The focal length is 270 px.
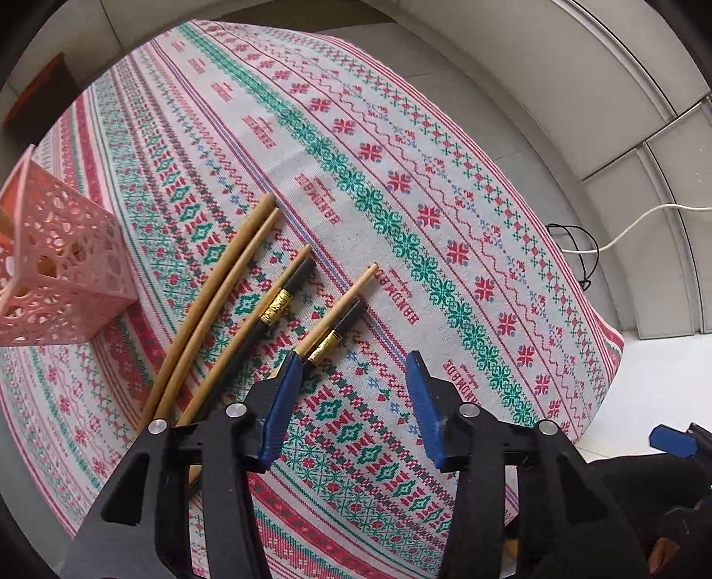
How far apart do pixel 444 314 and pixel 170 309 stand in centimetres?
16.3

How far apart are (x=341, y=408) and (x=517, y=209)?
0.185 meters

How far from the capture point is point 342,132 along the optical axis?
0.167 m

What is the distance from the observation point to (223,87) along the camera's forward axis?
0.539ft

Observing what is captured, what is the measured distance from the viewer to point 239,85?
6.53 inches

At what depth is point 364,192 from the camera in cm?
16.1

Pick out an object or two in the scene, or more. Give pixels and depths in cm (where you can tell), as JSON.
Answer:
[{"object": "gold band", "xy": [327, 343]}, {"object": "pink lattice holder", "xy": [62, 271]}, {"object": "white cable", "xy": [632, 226]}, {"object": "patterned tablecloth", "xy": [401, 186], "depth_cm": 16.5}]

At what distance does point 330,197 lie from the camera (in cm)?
15.7

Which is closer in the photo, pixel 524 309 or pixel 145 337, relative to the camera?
pixel 145 337

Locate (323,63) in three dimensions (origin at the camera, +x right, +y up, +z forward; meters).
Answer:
(-0.029, 0.204, 0.180)

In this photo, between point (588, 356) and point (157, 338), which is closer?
point (157, 338)

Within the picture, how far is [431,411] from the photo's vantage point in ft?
0.262

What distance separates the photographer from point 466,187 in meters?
0.172

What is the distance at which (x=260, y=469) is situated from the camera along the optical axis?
61 mm

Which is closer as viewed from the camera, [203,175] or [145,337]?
[145,337]

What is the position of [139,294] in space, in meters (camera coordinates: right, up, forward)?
(-0.136, -0.001, 0.133)

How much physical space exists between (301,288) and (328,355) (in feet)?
0.127

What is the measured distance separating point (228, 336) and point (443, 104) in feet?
2.135
